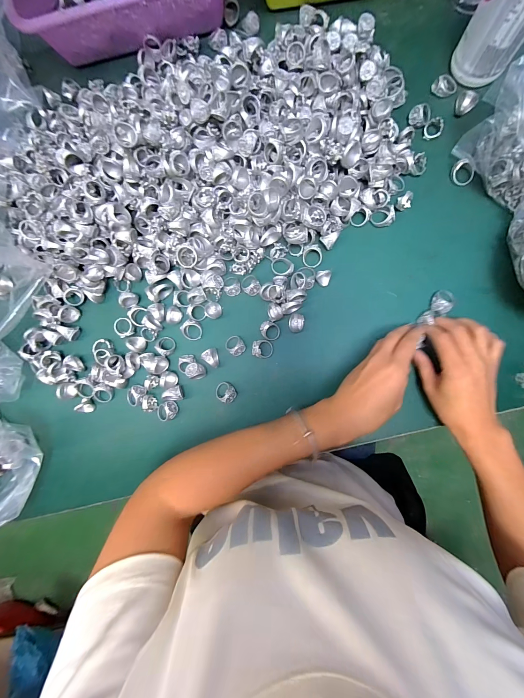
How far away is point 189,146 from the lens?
1.133 feet

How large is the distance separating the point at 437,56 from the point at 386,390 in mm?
453

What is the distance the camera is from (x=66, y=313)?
1.314 ft

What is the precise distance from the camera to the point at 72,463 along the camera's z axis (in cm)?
39.3

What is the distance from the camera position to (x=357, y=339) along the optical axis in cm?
37.1

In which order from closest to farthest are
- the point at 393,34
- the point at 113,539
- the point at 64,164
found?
the point at 113,539 → the point at 64,164 → the point at 393,34

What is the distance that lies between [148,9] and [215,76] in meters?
0.19

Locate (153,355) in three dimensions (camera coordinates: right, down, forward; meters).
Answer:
(-0.148, 0.009, 0.380)

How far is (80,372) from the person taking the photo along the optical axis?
0.40m

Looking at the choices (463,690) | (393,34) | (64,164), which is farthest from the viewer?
(393,34)

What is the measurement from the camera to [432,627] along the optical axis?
0.526 ft

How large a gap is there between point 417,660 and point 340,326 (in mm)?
299

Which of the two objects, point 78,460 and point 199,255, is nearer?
point 199,255

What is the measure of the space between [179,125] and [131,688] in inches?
19.68

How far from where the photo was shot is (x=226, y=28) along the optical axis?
15.62 inches

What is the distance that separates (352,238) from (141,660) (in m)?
0.44

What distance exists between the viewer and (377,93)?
34.3 centimetres

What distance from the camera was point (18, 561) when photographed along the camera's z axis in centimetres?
115.3

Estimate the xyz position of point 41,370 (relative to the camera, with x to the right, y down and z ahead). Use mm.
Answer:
(-309, 30, 389)

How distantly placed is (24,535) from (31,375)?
1.29 meters

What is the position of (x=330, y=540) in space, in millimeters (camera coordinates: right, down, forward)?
(51, 142, 205)

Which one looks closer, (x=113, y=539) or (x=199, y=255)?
(x=113, y=539)

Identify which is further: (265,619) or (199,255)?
(199,255)
